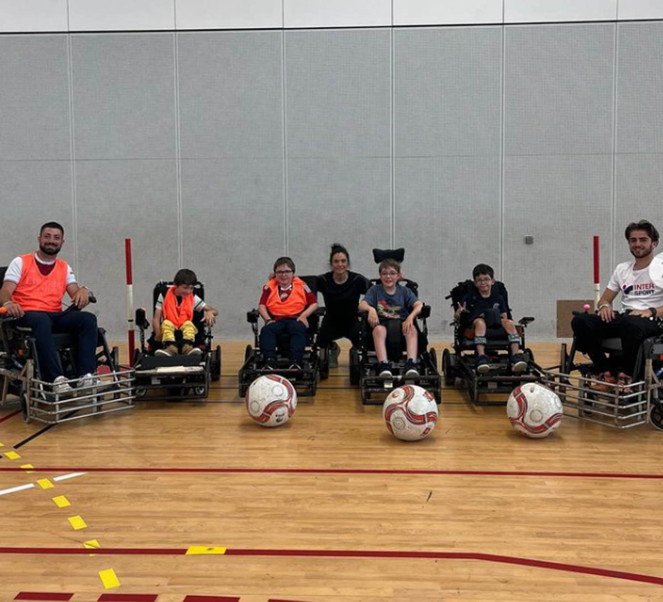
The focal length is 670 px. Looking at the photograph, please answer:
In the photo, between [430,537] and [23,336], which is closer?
[430,537]

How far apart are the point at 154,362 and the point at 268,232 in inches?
150

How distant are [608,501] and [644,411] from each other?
1.43m

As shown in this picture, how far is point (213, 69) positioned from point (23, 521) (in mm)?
6863

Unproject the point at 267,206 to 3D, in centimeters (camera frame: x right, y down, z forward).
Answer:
(-83, -122, 869)

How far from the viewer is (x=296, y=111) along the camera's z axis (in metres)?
8.57

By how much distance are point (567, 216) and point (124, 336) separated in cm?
595

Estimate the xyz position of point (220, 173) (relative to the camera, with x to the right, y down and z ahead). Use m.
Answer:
(-1.43, -1.65, 8.66)

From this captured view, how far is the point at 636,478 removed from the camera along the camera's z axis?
3.43 metres

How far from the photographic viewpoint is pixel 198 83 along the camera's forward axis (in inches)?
338

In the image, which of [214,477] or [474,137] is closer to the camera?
[214,477]

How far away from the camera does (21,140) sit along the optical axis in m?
8.66

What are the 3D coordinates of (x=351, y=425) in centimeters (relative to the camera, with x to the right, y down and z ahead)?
(13, 85, 457)

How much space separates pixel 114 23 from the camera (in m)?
8.55

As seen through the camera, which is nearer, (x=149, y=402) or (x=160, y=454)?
(x=160, y=454)

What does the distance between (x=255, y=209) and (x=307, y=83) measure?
1.73 m

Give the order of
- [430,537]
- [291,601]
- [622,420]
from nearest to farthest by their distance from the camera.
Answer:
[291,601], [430,537], [622,420]

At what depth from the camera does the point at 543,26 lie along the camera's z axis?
27.3 feet

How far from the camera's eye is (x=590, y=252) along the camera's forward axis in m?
8.54

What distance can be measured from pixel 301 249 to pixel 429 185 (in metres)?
1.84

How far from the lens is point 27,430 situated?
176 inches

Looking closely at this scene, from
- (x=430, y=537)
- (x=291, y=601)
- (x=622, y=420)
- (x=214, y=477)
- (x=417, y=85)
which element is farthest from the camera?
(x=417, y=85)

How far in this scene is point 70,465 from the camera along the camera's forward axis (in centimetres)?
372
